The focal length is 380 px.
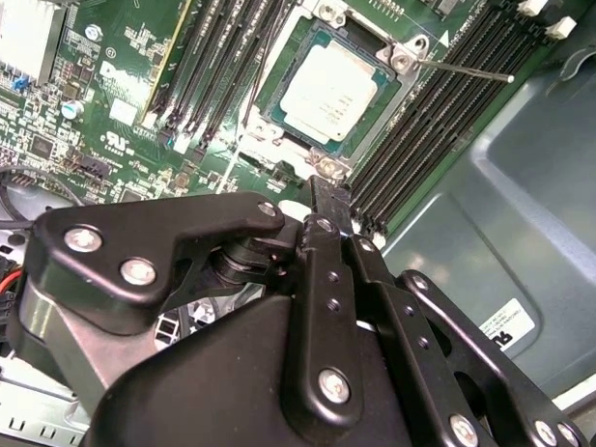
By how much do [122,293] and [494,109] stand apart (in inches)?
8.82

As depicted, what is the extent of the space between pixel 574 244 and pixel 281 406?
0.143m

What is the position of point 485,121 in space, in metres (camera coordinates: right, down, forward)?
(0.110, -0.060, 0.223)

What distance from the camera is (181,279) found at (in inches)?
3.82

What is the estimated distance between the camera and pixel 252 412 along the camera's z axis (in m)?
0.060

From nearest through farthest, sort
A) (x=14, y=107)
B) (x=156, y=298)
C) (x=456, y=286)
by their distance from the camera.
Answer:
(x=156, y=298), (x=456, y=286), (x=14, y=107)

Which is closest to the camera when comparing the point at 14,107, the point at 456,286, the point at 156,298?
the point at 156,298

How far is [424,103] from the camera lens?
8.47 inches

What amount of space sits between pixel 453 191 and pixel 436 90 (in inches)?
2.36

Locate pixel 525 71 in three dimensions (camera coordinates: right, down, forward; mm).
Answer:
(124, -83, 207)

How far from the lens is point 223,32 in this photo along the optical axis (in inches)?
7.62

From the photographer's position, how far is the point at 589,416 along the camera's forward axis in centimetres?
28.2

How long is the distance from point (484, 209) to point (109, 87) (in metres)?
0.213

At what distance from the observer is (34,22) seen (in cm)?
18.3

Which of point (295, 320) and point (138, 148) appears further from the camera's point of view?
point (138, 148)

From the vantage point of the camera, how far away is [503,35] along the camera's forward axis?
0.642 feet

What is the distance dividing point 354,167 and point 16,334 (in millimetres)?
194

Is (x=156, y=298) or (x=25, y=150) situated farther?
(x=25, y=150)

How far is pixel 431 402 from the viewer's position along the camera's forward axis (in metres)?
0.070

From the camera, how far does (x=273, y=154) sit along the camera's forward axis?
219mm

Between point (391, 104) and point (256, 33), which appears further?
point (391, 104)

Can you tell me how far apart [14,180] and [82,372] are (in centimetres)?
22.3

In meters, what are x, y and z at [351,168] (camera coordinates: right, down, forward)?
(0.033, -0.034, 0.236)
